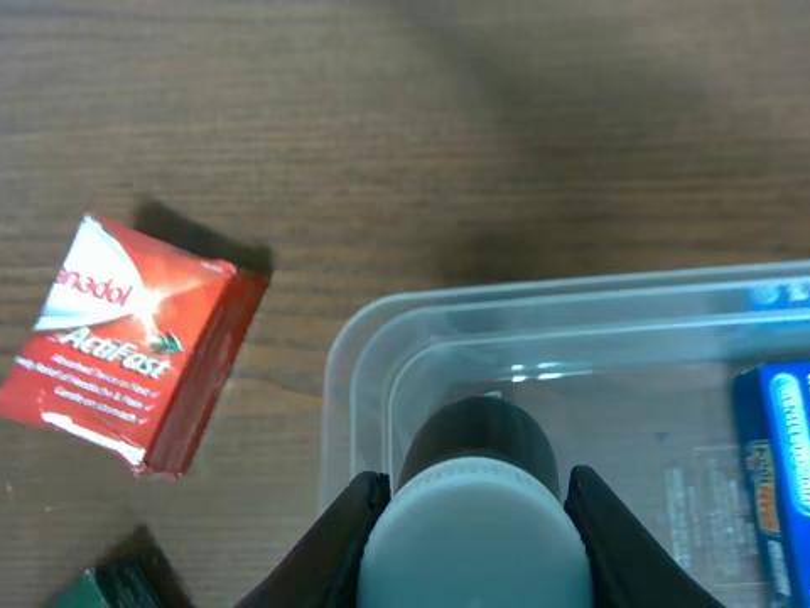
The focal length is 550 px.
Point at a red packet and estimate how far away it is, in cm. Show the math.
Location: (125, 357)
Edge pixels: (84, 438), (168, 244)
Size in pixels = √((168 − 84)² + (438 − 244)²) = 211 px
True size ≈ 7.5 cm
Depth = focal length × true size ÷ size in pixels = 550 × 7.5 ÷ 211 = 19.5 cm
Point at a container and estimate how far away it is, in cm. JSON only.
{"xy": [616, 352], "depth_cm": 21.0}
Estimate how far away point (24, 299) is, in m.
0.24
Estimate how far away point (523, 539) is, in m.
0.07
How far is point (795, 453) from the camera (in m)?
0.17
